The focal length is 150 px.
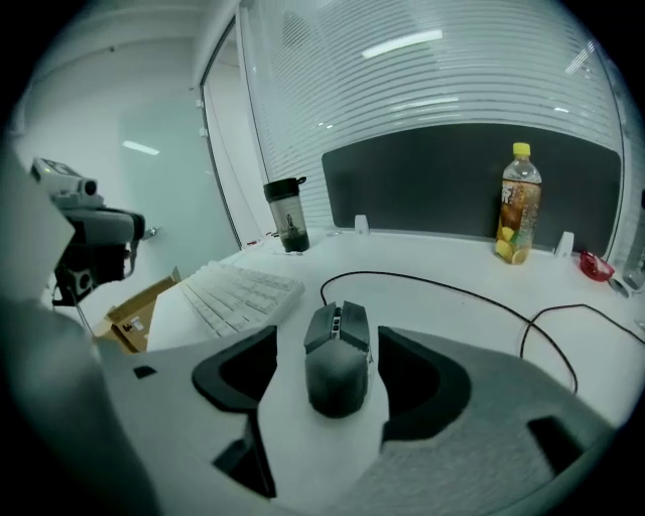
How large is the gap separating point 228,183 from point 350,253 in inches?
63.52

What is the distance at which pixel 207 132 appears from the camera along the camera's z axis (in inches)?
41.34

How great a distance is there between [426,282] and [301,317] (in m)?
0.194

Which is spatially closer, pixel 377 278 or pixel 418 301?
pixel 418 301

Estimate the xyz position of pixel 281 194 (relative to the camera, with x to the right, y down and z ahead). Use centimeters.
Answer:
(-10.1, -14.8, 35.3)

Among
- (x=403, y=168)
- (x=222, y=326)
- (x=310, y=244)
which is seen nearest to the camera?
(x=222, y=326)

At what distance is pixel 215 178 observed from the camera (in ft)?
4.070

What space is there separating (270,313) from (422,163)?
0.408 metres

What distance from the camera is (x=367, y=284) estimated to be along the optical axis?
0.774 feet

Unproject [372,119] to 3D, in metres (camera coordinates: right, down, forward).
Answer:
(0.131, -0.356, 0.312)

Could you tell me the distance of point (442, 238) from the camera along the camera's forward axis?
1.020ft

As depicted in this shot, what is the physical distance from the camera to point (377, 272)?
0.258m

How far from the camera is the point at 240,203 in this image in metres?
1.491

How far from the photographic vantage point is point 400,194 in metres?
0.334

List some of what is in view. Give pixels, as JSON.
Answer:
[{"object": "dark computer mouse", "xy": [337, 356]}]

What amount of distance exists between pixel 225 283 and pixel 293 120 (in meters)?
0.596

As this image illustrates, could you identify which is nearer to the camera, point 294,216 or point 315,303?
point 315,303

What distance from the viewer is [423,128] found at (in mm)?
230
